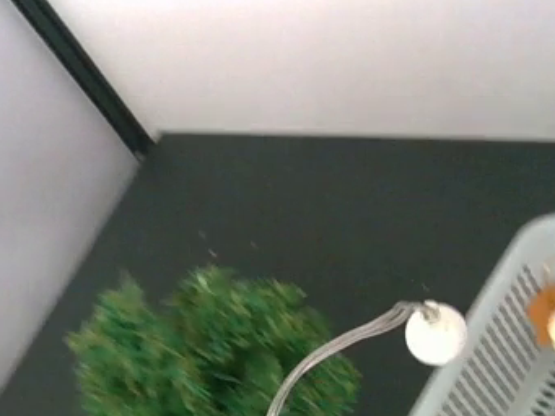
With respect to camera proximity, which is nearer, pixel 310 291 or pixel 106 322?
pixel 106 322

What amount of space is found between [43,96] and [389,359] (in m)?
0.612

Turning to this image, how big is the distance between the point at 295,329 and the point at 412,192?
0.351 m

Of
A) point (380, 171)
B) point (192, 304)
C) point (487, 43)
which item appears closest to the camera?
point (192, 304)

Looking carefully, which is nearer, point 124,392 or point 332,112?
point 124,392

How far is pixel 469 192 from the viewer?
0.713 metres

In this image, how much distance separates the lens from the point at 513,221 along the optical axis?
66.8cm

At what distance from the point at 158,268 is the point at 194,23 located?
0.314 m

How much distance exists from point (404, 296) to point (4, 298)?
55.8 centimetres

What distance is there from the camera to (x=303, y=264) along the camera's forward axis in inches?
29.21

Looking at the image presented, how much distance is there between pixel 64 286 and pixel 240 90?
0.370 metres

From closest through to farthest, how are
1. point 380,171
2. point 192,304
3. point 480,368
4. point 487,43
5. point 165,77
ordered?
point 192,304 < point 480,368 < point 487,43 < point 380,171 < point 165,77

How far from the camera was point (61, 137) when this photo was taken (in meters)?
0.937

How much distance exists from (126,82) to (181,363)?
66.1 cm

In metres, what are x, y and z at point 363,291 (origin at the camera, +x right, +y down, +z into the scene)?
(0.092, 0.091, 0.687)

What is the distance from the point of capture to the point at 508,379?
53.3 centimetres

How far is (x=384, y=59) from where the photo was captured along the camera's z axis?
2.348ft

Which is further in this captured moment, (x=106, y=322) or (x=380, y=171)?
(x=380, y=171)

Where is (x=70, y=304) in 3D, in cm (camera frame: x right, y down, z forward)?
(-28.6, 13.4, 86.2)

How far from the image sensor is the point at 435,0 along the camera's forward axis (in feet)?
2.069

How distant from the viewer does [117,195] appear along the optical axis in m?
1.039

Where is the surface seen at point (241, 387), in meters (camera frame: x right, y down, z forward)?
(-0.024, 0.119, 0.413)

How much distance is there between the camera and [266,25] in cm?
74.5
